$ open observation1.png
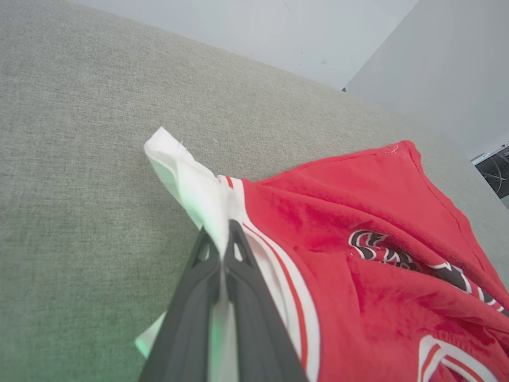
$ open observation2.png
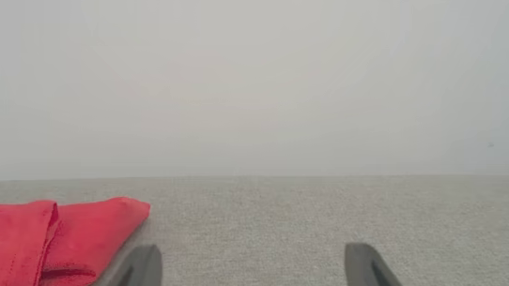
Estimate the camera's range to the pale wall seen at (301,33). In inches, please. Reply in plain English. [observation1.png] Estimated at 22.5 in.
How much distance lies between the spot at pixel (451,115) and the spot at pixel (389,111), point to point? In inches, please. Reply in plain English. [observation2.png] approx 4.0 in
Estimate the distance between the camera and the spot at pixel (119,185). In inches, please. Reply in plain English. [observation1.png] About 5.7 in.
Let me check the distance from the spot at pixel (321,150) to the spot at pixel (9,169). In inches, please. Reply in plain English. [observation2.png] I'd say 18.7 in.
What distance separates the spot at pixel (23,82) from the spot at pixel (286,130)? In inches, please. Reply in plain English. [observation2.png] ~14.7 in
